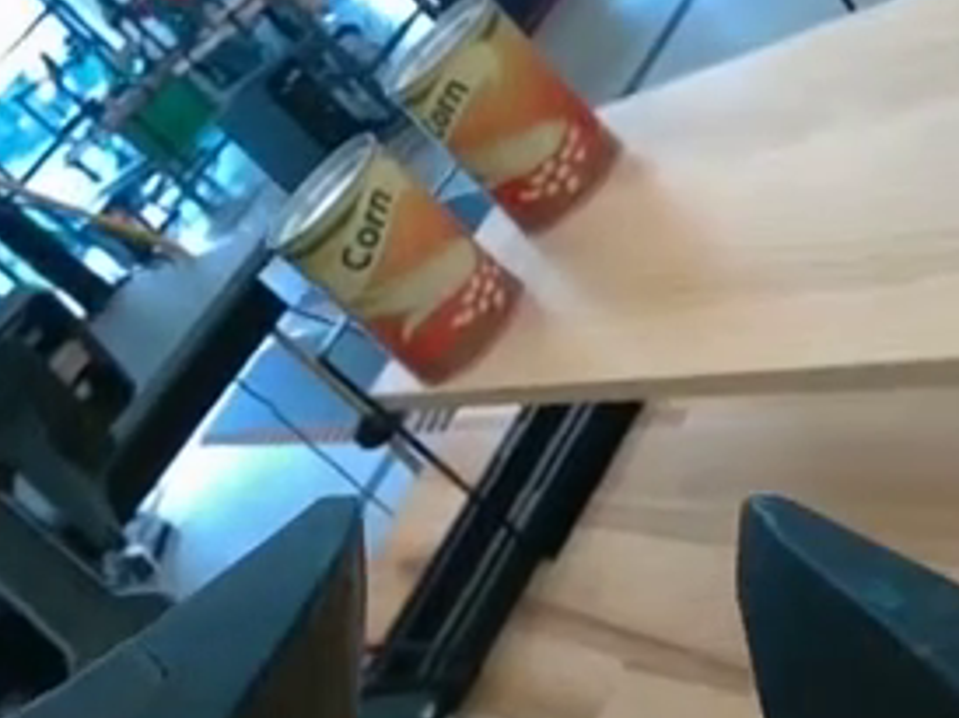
| the orange can at (481,89) len (mm) | 102 |
| width of the orange can at (481,89) in scene (mm) | 60 |
